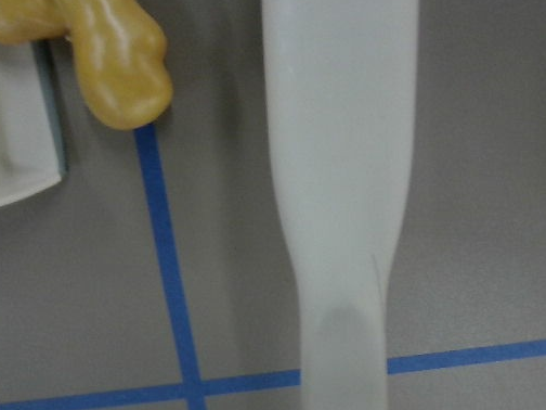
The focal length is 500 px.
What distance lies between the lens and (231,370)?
274 mm

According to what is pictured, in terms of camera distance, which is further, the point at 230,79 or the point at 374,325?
the point at 230,79

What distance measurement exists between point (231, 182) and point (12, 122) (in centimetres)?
10.3

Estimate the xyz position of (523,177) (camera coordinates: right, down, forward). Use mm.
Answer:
(123, -13, 239)

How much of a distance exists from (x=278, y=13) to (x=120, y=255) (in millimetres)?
177

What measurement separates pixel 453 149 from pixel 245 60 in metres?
0.107

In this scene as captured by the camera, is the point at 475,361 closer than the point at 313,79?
No

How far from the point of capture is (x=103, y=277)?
26.0 cm

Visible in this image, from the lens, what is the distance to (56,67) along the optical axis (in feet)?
0.754

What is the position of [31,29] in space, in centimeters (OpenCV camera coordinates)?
(-9.5, -6.9, 20.1)

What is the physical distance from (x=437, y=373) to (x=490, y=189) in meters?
0.106

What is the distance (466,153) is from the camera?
0.237m

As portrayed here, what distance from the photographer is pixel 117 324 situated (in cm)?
26.8

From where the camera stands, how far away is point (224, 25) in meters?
0.223

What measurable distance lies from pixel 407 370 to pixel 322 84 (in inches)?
8.22

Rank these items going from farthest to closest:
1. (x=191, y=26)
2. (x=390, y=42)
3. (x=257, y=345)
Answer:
(x=257, y=345) → (x=191, y=26) → (x=390, y=42)

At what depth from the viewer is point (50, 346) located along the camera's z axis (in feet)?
0.893

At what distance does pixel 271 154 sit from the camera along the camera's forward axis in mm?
122

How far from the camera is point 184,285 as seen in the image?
26.0 centimetres

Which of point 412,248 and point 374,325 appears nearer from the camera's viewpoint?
point 374,325

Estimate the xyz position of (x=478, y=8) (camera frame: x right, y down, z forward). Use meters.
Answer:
(0.092, -0.088, 0.217)

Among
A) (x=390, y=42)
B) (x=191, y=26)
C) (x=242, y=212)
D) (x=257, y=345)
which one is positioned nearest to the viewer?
(x=390, y=42)

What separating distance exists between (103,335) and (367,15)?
22.4 cm
